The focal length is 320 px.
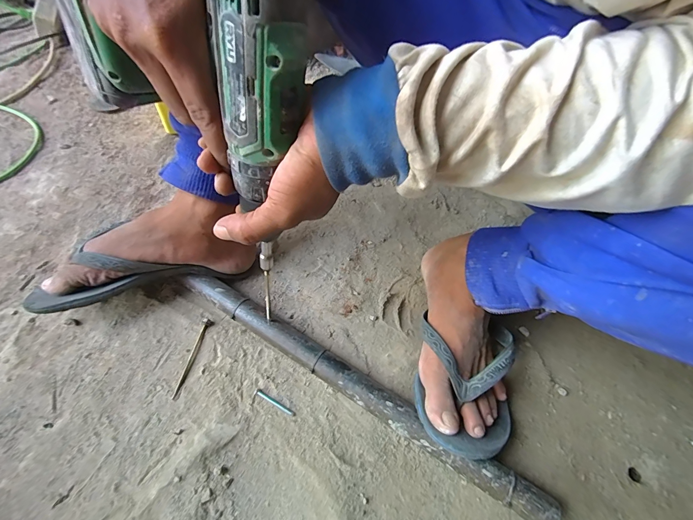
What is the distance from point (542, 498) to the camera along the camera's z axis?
11.52 inches

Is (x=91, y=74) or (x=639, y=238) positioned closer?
(x=639, y=238)

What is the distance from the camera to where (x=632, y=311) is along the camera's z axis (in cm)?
22.6

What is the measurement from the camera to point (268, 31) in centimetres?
16.7

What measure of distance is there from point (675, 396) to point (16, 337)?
795 mm

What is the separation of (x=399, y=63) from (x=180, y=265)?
333 millimetres

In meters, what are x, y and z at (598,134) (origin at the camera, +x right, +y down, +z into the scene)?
(0.141, -0.070, 0.179)

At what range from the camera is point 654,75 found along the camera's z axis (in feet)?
0.558

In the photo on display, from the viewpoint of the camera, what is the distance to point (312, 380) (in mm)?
373

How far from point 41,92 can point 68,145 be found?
0.202 metres

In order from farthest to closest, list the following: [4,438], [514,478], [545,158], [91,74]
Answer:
[4,438] > [514,478] > [91,74] > [545,158]

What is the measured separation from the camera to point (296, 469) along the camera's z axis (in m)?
0.324

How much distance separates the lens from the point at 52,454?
32.5 cm

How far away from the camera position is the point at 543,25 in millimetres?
266

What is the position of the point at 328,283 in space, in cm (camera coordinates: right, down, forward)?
(-2.6, 3.3, 44.8)

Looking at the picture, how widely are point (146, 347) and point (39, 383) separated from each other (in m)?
0.112

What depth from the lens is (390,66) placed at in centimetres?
19.7

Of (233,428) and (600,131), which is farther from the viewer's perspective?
(233,428)

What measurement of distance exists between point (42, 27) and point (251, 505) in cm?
104.2

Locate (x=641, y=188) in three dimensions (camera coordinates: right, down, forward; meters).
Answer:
(0.176, -0.042, 0.192)

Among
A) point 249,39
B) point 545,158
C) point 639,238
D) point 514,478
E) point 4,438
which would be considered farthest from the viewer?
point 4,438

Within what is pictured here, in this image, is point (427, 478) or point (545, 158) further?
point (427, 478)

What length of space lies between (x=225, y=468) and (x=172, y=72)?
0.345 metres
